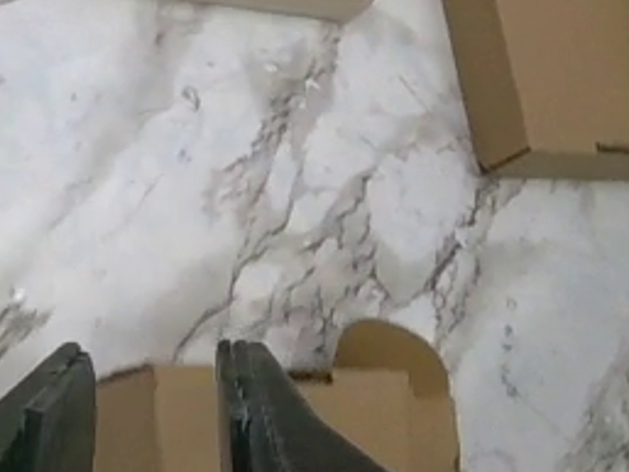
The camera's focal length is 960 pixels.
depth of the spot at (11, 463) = 9.1 centimetres
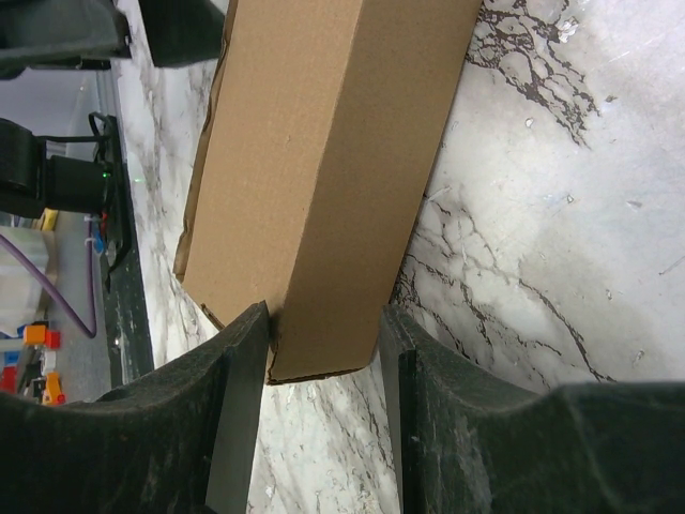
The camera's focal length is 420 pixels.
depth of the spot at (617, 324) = 11.8 centimetres
